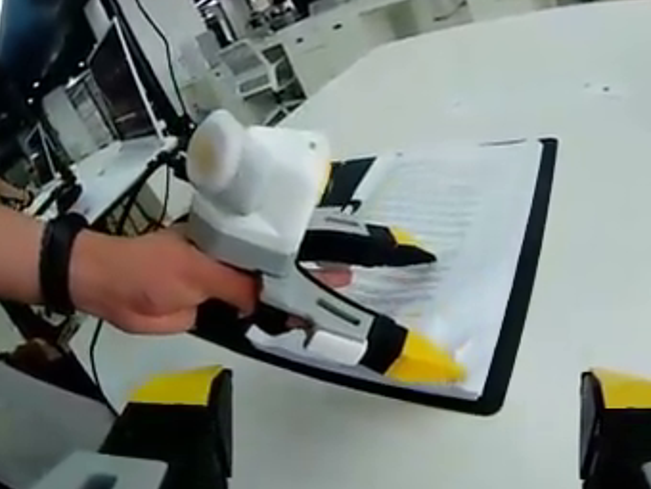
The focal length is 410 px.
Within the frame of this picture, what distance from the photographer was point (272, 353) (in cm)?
35.2

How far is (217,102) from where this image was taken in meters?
3.879

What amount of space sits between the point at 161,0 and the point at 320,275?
501.7cm

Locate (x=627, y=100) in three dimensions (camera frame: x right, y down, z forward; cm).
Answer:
(36.6, -17.3, 37.4)

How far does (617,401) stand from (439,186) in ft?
1.070

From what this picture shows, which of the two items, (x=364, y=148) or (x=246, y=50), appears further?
(x=246, y=50)

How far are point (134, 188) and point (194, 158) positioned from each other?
513 millimetres

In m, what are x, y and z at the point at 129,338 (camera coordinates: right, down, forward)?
(-0.270, 0.130, 0.497)

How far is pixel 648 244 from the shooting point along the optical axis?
235 millimetres

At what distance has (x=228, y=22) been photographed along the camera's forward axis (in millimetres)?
5089

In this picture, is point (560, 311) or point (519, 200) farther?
point (519, 200)

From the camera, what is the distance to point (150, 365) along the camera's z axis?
1.406 ft

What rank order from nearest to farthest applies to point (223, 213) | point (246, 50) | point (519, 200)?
1. point (223, 213)
2. point (519, 200)
3. point (246, 50)

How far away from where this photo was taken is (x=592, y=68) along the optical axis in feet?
1.547

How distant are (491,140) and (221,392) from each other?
426 mm

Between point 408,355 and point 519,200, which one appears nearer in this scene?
point 408,355

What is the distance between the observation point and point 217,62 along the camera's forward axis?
349.2cm

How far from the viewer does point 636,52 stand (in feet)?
1.475

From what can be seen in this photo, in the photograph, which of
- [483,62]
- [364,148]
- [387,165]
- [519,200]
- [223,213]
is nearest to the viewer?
[223,213]

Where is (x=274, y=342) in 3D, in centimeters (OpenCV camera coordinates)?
(-4.6, 8.6, 35.0)

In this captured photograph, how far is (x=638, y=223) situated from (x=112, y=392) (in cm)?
57.5

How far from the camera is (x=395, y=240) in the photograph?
1.019 ft

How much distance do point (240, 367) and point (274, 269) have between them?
18.1 centimetres
